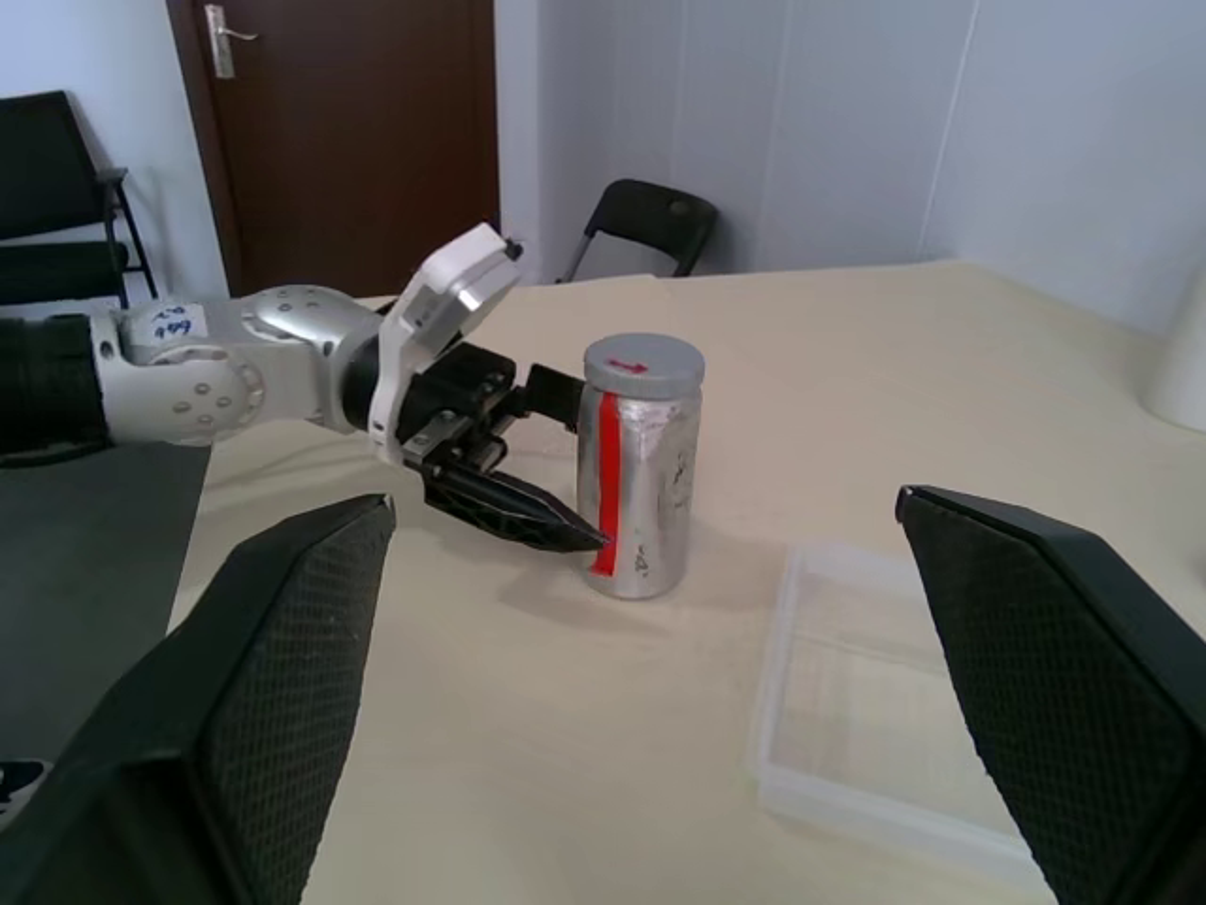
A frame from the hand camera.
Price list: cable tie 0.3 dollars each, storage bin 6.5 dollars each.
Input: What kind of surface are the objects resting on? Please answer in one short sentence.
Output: They are resting on a pale, cream-coloured tabletop.
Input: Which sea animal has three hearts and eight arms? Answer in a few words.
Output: The octopus
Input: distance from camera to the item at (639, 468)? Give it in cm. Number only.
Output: 30.1
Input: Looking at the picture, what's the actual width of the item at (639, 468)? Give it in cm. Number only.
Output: 5.0
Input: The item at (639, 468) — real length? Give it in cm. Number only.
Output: 11.7
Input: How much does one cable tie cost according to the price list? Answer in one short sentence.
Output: One cable tie costs 0.3 dollars.
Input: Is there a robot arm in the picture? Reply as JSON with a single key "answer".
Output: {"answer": "yes"}
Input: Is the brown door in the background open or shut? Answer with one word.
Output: Shut
